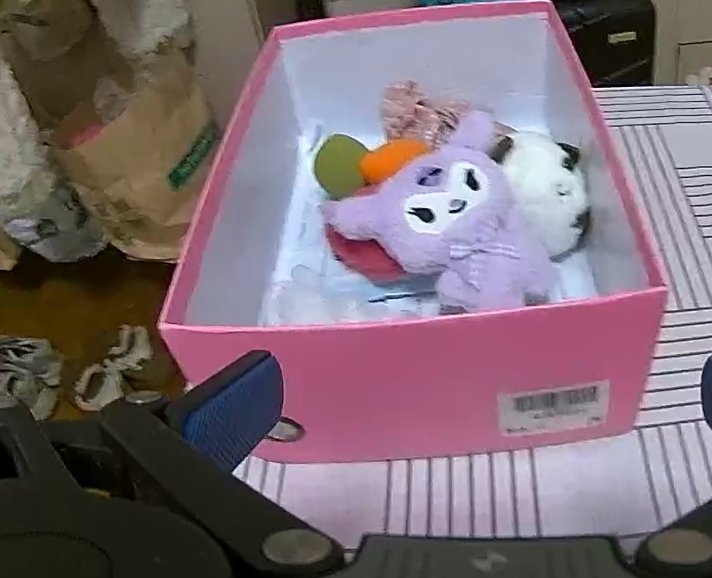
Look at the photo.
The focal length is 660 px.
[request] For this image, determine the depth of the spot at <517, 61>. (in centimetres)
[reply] Its depth is about 43.7 cm.
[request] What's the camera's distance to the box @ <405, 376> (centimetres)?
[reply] Maybe 25.6 cm.
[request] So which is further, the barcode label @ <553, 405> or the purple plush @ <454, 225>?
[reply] It's the purple plush.
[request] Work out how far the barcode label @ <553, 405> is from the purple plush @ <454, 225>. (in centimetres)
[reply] My estimate is 10.3 cm.
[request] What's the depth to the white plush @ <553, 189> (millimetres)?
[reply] That's 341 mm.
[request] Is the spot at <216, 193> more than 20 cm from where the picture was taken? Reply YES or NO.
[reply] YES
